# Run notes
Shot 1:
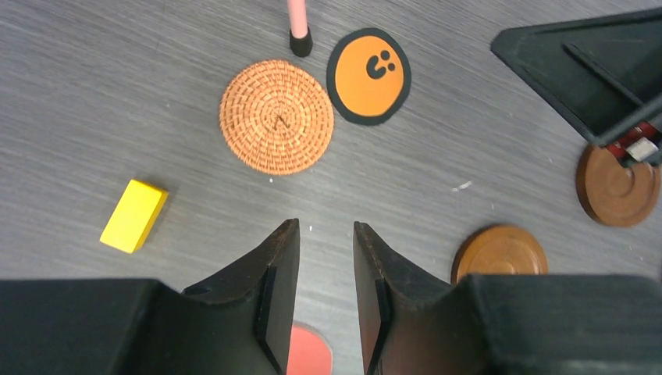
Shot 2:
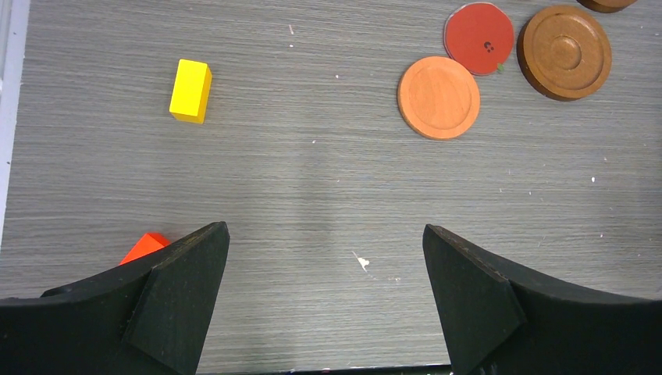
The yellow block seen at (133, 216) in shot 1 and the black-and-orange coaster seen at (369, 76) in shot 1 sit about 0.23 meters from each other.
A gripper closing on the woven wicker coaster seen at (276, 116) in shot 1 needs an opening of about 0.10 meters.
